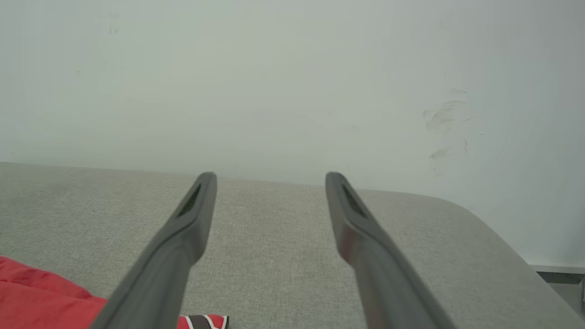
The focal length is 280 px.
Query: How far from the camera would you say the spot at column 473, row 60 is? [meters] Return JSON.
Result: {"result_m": 0.591}
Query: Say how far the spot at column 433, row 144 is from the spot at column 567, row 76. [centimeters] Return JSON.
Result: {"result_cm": 29.9}
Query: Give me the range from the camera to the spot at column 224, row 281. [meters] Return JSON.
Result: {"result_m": 0.275}
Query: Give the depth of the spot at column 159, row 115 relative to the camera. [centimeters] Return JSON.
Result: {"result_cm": 63.0}
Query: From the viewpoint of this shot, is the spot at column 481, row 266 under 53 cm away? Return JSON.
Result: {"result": true}
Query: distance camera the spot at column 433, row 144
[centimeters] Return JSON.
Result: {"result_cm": 66.2}
